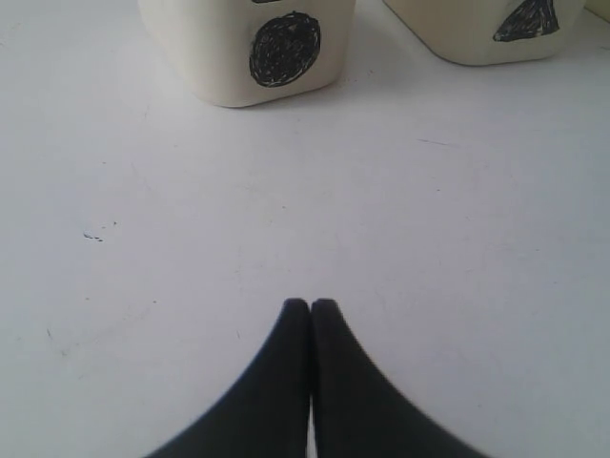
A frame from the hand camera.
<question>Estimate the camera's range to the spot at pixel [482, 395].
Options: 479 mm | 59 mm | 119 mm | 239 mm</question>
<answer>239 mm</answer>
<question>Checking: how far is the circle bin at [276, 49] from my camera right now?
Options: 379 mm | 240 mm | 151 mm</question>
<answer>379 mm</answer>
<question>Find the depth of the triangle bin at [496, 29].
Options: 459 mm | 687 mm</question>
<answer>459 mm</answer>
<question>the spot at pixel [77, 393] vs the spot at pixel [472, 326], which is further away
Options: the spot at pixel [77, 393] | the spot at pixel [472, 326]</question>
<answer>the spot at pixel [472, 326]</answer>
